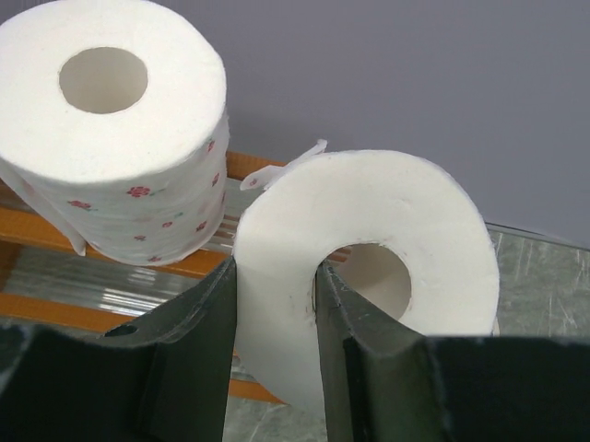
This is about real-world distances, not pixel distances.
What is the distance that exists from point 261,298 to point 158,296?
0.427 meters

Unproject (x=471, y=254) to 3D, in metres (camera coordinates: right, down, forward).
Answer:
(0.066, 0.012, 0.134)

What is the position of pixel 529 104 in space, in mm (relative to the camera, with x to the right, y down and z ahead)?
(262, -132, 396)

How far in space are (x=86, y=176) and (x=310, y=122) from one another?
37.2cm

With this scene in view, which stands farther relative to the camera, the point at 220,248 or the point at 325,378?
the point at 220,248

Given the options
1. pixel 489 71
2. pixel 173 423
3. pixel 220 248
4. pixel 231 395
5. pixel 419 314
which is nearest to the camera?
pixel 173 423

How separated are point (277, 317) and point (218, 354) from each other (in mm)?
40

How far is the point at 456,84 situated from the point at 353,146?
0.529 ft

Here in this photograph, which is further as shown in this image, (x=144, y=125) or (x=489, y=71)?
(x=489, y=71)

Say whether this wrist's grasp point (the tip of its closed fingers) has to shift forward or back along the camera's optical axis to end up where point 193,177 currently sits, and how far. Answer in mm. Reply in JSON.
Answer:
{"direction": "forward", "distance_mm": 21}

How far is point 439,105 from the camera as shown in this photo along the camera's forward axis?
0.417 meters

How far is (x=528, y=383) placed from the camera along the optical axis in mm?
31

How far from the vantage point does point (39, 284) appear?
1.620 feet

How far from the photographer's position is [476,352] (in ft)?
0.106

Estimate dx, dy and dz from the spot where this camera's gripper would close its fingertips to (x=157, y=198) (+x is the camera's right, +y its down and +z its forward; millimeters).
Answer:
(-57, -29, 17)

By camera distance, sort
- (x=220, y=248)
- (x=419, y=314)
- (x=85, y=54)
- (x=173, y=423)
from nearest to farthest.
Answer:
(x=173, y=423) < (x=419, y=314) < (x=85, y=54) < (x=220, y=248)

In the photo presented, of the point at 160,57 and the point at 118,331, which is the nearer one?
the point at 118,331

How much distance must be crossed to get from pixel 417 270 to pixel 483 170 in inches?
17.92

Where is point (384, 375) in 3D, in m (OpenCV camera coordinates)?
(0.012, 0.020, 0.047)

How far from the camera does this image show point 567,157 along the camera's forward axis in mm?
466

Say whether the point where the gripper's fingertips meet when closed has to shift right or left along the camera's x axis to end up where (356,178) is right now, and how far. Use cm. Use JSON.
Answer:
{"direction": "right", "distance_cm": 2.8}

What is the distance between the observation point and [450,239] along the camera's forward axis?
5.21 inches

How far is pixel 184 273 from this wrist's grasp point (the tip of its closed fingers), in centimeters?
12.3

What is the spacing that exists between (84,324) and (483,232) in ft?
1.178

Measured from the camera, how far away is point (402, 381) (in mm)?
42

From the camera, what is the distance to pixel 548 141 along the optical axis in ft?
1.455

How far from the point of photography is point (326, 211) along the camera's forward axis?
0.129 metres
